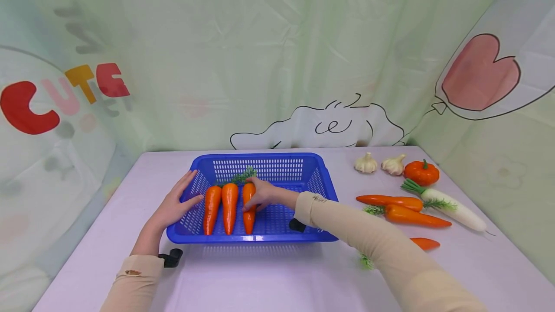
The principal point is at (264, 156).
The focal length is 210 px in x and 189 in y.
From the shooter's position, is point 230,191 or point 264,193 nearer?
point 264,193

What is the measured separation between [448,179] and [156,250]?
2.584 feet

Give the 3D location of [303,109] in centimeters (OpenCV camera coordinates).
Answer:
(12.0, -16.1, 64.0)

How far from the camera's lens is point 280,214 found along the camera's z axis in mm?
535

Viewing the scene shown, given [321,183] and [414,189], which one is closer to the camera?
[321,183]

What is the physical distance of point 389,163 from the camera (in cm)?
62.5

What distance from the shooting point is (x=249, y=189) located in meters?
0.540

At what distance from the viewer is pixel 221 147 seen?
28.85 inches

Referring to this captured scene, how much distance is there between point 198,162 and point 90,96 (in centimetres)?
32.7

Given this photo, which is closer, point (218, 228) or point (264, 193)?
point (264, 193)

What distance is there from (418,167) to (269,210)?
44.6 cm

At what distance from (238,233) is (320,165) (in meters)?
0.274

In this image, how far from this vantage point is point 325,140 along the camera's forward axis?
723mm

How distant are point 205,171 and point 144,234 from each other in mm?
233

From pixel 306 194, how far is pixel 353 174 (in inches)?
12.90

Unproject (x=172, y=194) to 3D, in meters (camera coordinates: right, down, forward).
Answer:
(-0.198, 0.088, 0.445)

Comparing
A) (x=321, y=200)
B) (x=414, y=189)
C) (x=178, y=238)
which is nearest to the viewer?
(x=321, y=200)

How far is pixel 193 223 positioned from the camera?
478 millimetres

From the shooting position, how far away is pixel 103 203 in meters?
0.561

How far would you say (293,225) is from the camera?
44.0 cm

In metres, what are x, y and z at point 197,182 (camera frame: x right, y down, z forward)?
(-0.174, 0.072, 0.533)

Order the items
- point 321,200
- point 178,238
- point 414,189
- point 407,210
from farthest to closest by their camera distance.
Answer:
point 414,189
point 407,210
point 178,238
point 321,200

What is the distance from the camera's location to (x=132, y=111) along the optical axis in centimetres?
64.5
